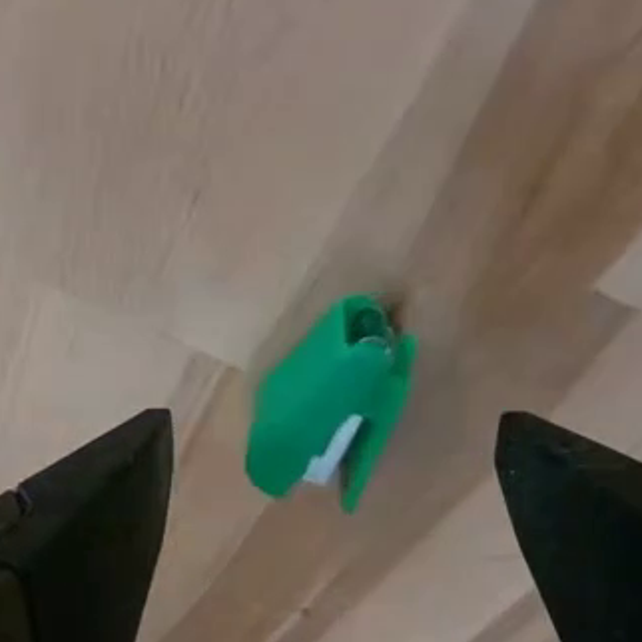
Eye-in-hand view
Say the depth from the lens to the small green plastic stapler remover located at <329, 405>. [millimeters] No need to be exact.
111 millimetres.
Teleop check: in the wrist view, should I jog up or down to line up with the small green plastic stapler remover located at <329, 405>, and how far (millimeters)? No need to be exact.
Up 7 millimetres.
